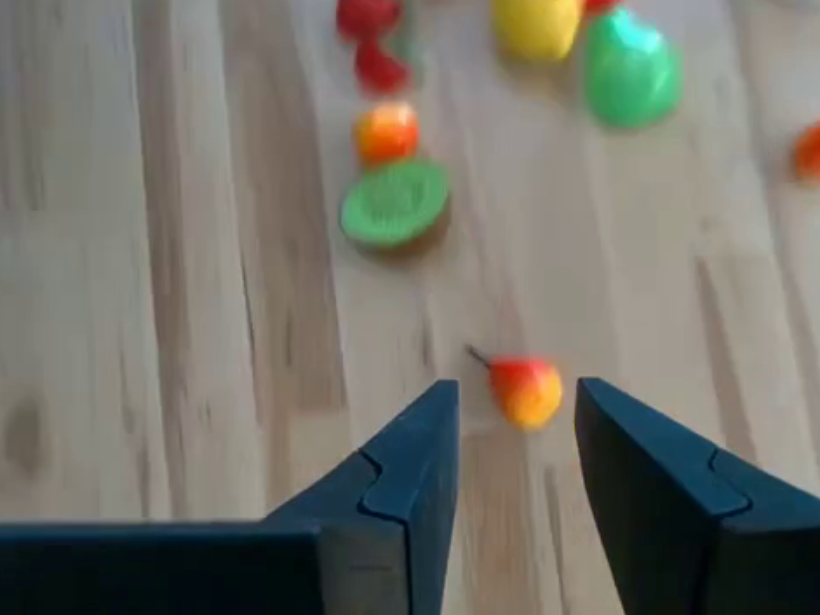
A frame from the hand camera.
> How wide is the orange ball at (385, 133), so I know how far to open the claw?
1.2 in
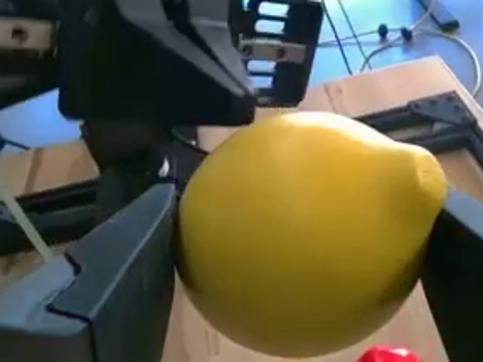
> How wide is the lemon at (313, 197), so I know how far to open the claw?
1.6 in
